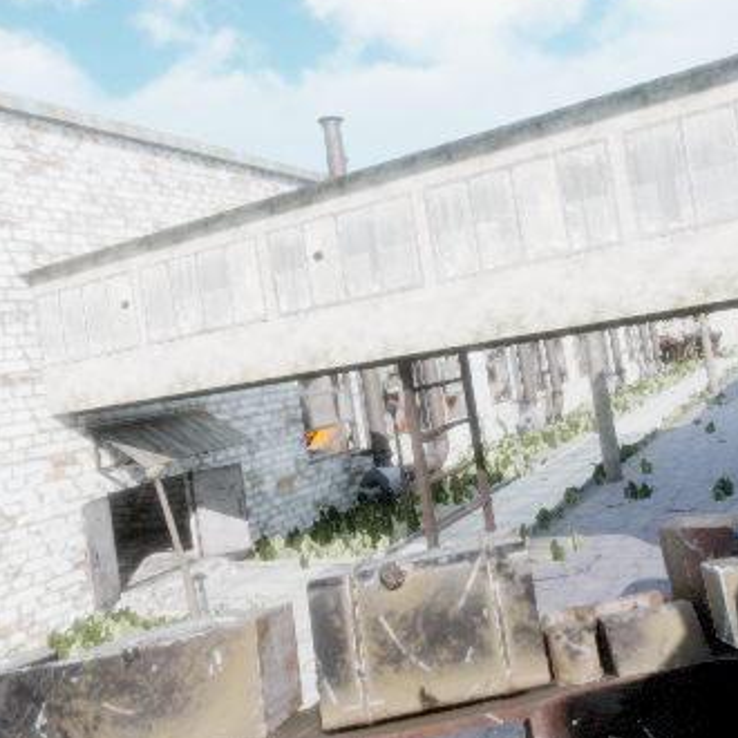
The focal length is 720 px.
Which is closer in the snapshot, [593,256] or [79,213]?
[593,256]

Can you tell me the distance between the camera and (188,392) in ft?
49.5

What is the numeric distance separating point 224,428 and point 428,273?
9.56 metres

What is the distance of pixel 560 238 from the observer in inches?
1767

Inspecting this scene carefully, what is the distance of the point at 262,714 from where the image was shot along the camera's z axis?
478 centimetres

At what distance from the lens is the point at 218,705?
4.70 meters

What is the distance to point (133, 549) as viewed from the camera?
73.9 ft

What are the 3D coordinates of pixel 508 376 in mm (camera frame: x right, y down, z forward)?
(7372, 350, 36302)

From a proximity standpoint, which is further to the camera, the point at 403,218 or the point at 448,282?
the point at 403,218

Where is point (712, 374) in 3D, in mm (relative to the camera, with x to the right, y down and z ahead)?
(19788, 331, 38459)

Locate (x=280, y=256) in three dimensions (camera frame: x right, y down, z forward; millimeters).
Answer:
(-1931, -2700, 17286)

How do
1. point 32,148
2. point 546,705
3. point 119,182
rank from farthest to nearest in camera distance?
point 119,182 > point 32,148 > point 546,705

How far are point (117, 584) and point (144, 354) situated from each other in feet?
18.5

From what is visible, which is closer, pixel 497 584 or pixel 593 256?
pixel 497 584

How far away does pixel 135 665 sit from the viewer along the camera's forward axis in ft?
15.4

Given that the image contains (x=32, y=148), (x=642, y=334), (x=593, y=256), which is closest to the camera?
(x=593, y=256)

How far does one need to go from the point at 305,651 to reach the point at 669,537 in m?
8.82

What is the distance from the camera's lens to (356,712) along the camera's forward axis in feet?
14.6

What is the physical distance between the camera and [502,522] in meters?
18.3

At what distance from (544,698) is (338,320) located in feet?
28.0

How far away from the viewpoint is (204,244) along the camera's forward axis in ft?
44.9

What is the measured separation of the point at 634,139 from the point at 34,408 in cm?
1318

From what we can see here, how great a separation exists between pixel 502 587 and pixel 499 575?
0.22ft
